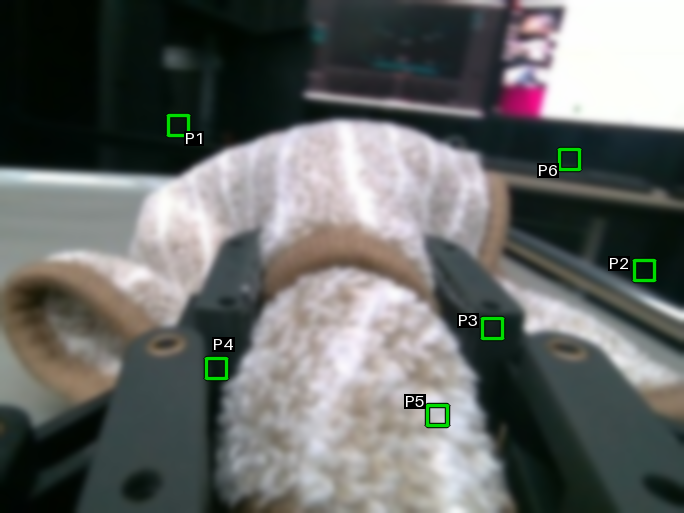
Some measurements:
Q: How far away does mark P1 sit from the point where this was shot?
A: 1.91 metres
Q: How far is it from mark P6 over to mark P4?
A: 1.65 metres
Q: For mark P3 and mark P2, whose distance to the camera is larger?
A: mark P2
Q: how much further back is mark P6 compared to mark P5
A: 1.46 metres
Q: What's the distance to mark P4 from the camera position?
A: 0.08 metres
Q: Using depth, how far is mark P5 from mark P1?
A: 2.05 metres
